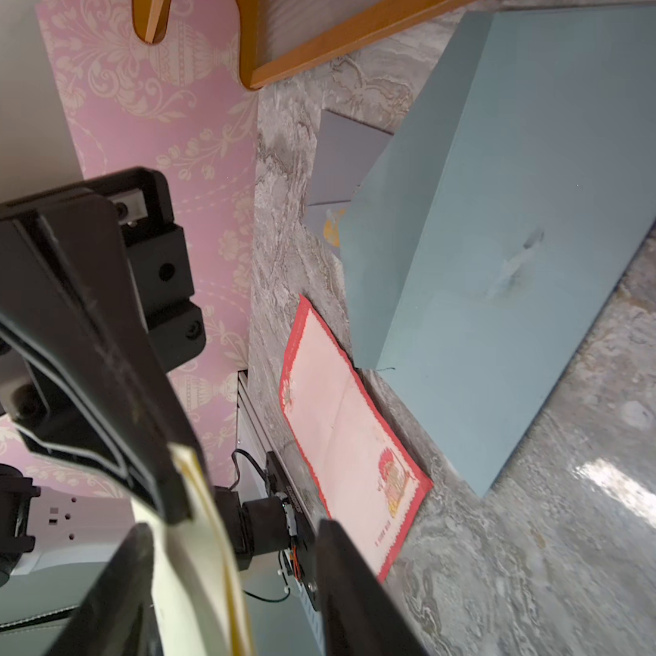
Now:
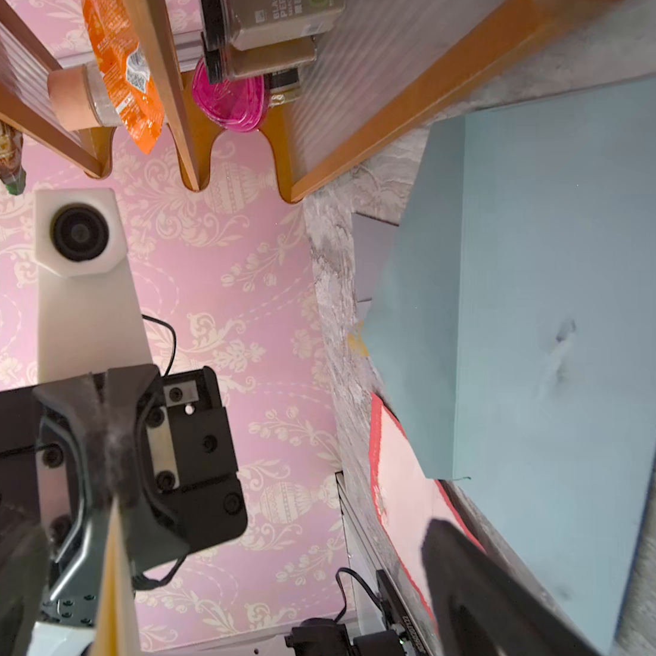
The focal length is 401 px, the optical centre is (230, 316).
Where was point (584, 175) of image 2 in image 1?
[600, 94]
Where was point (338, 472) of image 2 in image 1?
[242, 370]
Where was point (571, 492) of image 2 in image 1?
[488, 377]
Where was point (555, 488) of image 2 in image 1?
[474, 375]
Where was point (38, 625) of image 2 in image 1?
moved
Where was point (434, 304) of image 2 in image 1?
[408, 207]
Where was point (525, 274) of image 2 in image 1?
[506, 187]
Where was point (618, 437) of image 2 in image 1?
[548, 332]
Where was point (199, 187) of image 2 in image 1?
[153, 38]
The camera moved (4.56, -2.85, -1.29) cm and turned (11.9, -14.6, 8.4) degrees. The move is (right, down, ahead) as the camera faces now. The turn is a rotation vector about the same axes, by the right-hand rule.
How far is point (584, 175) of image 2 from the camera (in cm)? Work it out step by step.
Same point in image 1: (600, 94)
Lens distortion: small, but non-square pixels can throw off triangulation
Estimated depth: about 15.3 cm
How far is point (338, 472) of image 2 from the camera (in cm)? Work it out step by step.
Same point in image 1: (242, 370)
Lens distortion: small, but non-square pixels can throw off triangulation
Estimated depth: about 77.0 cm
